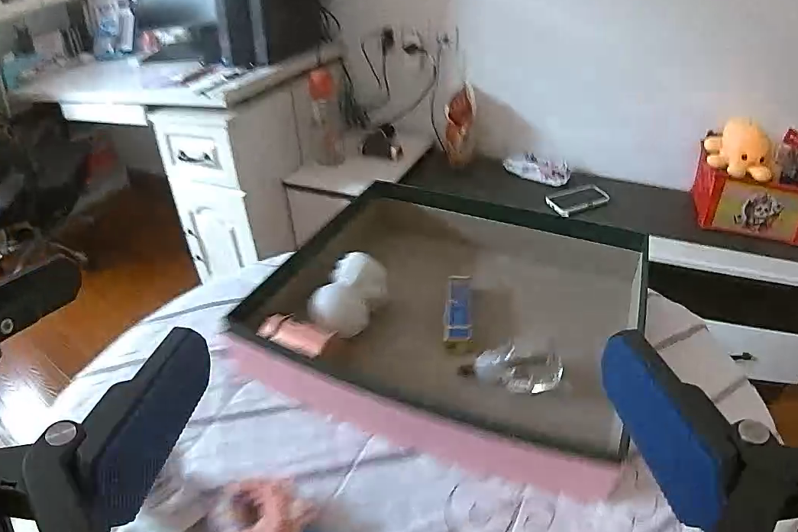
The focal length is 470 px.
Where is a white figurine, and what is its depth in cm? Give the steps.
Location: (347, 296)
Edge pixels: (330, 280), (372, 312)
Apparent span = sqrt((372 - 330)^2 + (312 - 280)^2) = 53 px
Real span ≈ 4.1 cm
Distance = focal length * real span / apparent span = 470 * 4.1 / 53 = 36.4 cm
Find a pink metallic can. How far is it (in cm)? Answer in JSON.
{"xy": [295, 334], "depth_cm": 30.7}
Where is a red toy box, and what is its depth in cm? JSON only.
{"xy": [756, 201], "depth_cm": 90.5}
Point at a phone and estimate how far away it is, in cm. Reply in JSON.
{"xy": [576, 198], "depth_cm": 114.2}
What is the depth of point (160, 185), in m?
2.145
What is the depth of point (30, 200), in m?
1.327
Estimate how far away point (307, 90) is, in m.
1.243
